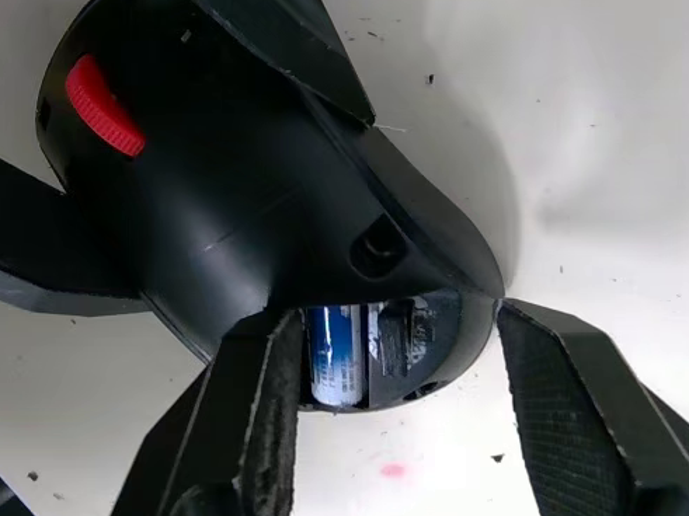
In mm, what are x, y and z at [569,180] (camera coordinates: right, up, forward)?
(49, 17, 121)

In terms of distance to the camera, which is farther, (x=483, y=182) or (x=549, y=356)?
(x=483, y=182)

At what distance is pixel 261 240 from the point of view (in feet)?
0.340

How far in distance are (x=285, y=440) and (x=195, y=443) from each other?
2.1 centimetres

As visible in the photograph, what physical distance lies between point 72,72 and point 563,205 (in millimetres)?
105

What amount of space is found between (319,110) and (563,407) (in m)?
0.061

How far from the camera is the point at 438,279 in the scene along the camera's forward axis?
0.103m

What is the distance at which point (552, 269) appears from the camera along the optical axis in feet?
0.420

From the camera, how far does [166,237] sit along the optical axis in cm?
10.9

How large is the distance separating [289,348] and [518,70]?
0.241 feet

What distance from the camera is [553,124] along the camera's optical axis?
11.7cm

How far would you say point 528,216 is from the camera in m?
0.125

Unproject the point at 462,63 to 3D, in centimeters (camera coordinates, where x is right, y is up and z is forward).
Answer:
(2.5, 4.0, 11.6)

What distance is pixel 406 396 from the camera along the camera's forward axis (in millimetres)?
121

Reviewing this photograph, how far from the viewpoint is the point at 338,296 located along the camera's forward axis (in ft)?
0.338

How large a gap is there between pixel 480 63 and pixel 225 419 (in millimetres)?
89

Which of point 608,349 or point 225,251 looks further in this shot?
point 225,251

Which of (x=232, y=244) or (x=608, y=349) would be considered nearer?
(x=608, y=349)

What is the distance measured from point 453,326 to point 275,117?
0.054 m

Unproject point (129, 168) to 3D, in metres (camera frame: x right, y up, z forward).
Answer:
(-0.042, 0.017, 0.108)

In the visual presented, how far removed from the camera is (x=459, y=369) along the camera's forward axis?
0.397 ft
